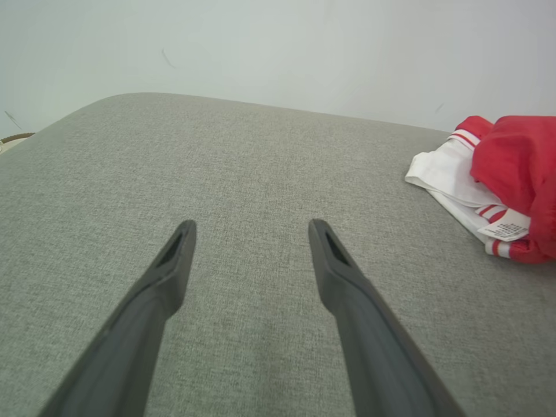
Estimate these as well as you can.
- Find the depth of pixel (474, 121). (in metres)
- Somewhere near 0.319 m.
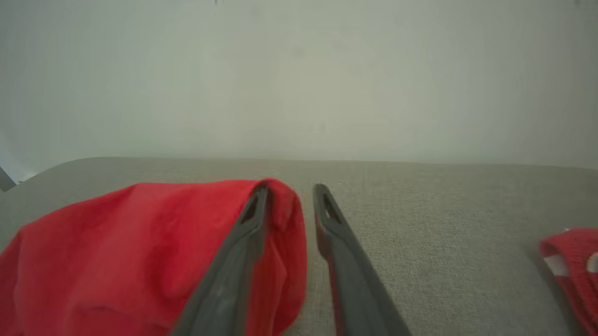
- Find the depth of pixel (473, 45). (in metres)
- Somewhere near 0.352 m.
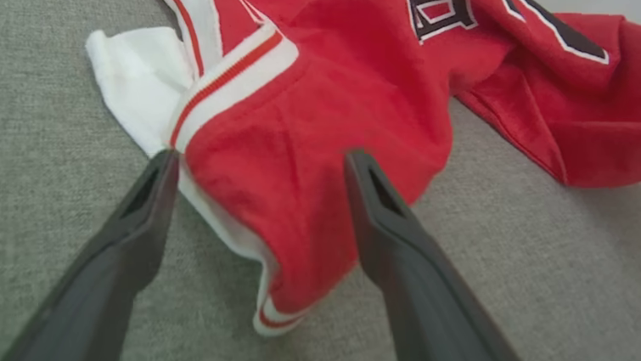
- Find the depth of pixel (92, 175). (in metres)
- Somewhere near 0.106 m.
